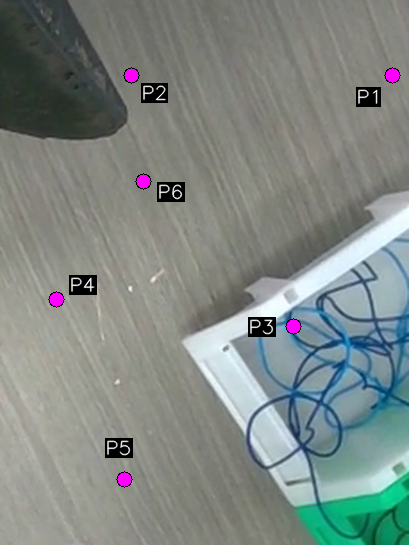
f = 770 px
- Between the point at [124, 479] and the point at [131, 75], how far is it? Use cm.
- 23.7 cm
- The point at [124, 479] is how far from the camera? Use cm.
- 45.9 cm
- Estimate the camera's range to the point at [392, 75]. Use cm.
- 48.1 cm
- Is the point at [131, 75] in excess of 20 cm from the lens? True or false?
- true
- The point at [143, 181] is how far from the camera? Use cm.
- 45.8 cm
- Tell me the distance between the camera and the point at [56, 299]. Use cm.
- 45.1 cm
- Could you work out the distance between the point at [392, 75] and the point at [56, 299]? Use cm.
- 24.3 cm
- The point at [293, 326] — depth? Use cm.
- 47.0 cm
